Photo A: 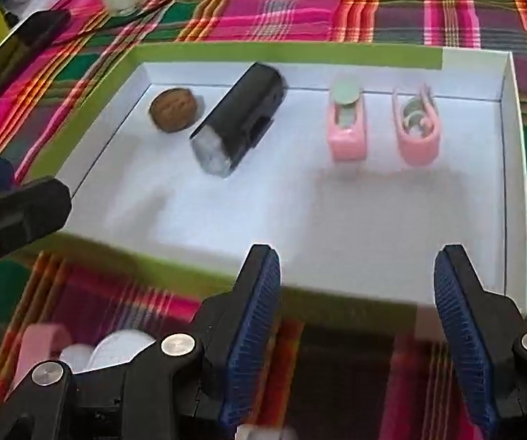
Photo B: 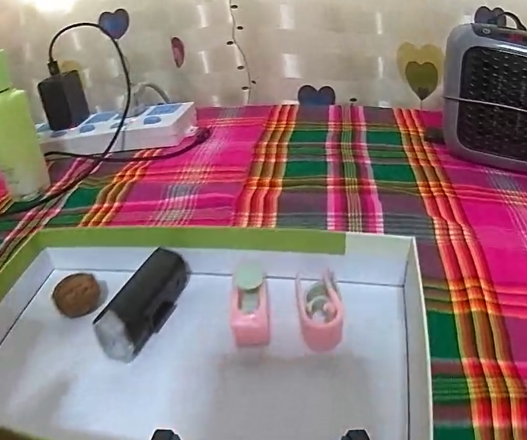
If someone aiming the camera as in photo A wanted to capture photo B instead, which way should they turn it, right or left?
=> right
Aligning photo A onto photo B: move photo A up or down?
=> down
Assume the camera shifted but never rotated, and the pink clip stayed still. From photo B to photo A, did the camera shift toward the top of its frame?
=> no
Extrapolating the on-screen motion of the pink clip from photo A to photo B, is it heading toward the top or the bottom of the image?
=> the bottom
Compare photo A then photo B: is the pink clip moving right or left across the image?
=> left
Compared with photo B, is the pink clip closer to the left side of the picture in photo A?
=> no
